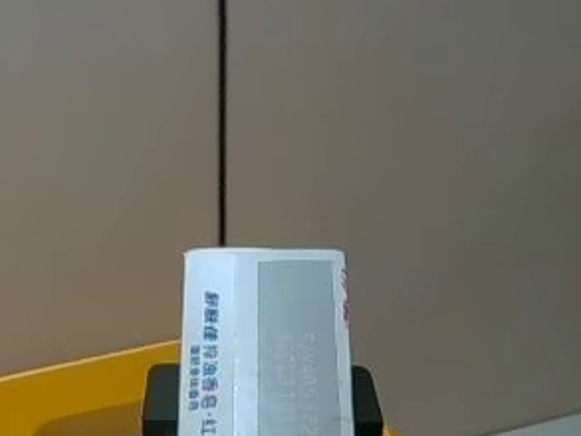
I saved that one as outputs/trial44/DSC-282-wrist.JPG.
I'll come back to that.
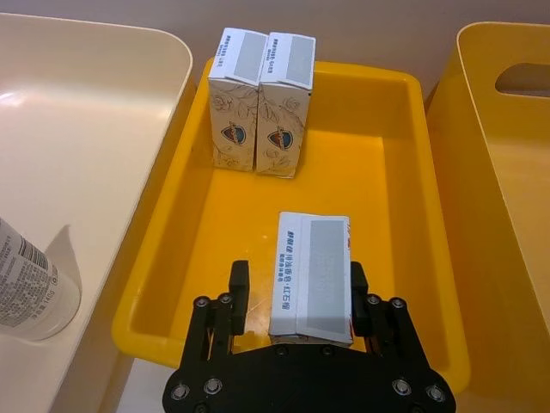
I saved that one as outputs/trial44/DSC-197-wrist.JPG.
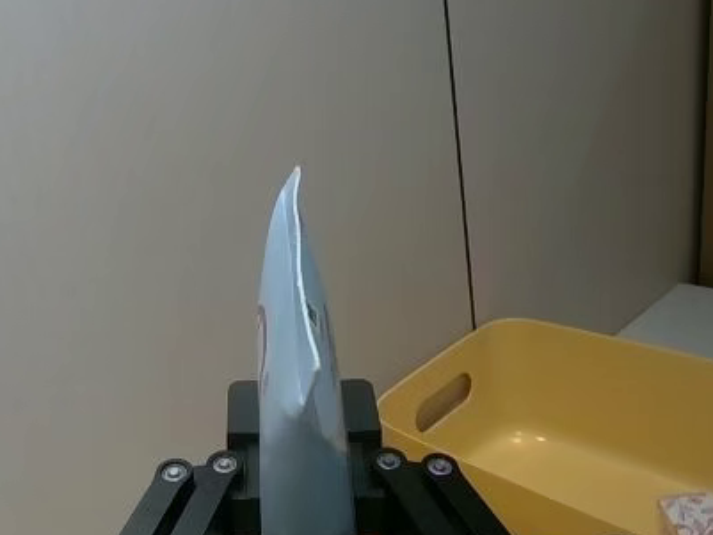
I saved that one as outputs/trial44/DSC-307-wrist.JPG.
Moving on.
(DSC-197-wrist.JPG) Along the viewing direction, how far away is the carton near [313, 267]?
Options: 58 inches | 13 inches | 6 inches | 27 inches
6 inches
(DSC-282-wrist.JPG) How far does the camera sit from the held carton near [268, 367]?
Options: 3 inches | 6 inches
6 inches
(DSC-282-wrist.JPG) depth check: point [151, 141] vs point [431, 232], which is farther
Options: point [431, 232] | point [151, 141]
point [431, 232]
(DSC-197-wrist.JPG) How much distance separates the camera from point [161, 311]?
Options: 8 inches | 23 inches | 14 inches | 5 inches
8 inches
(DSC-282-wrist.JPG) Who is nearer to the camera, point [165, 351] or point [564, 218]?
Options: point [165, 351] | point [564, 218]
point [165, 351]
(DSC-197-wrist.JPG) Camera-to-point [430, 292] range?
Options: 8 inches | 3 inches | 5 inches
8 inches
